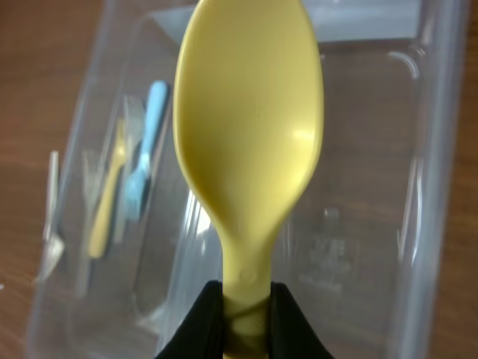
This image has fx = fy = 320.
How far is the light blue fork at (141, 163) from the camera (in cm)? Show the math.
Real size ≈ 15.7 cm
Endpoints: (128, 218), (161, 81)
Apparent size = √((161 - 128)² + (218 - 81)²) = 141 px
Distance from the camera = focal length × real size / apparent size = 320 × 15.7 / 141 = 35.6 cm
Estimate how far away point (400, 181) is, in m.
0.251
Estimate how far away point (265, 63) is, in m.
0.097
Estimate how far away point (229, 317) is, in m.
0.082
